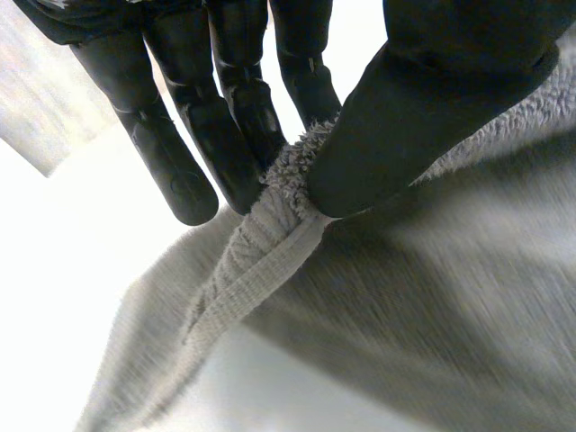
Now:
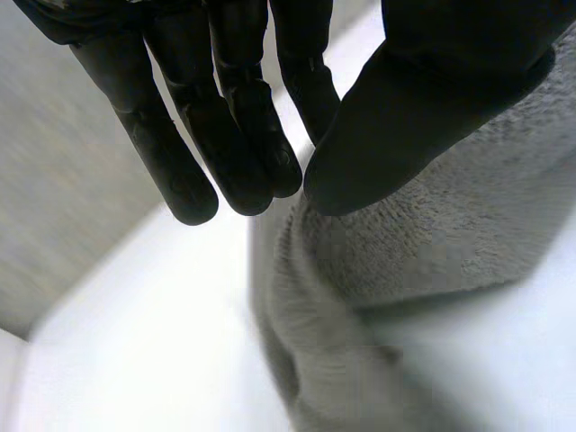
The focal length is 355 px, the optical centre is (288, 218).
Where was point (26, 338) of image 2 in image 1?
[45, 175]
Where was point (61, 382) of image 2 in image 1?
[69, 206]
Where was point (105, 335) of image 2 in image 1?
[117, 171]
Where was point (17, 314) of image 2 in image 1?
[40, 149]
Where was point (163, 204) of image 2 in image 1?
hidden
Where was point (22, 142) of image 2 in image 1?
out of view
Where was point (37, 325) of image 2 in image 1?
[57, 165]
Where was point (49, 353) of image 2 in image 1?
[63, 185]
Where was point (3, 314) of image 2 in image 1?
[26, 145]
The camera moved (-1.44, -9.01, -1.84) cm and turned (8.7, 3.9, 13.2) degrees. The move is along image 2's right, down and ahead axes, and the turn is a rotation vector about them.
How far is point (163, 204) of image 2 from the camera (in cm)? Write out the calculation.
Same point in image 1: hidden, so can't triangulate
Depth: about 66.7 cm
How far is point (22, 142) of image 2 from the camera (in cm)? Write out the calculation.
Same point in image 1: out of view, so can't triangulate
Depth: about 54.5 cm
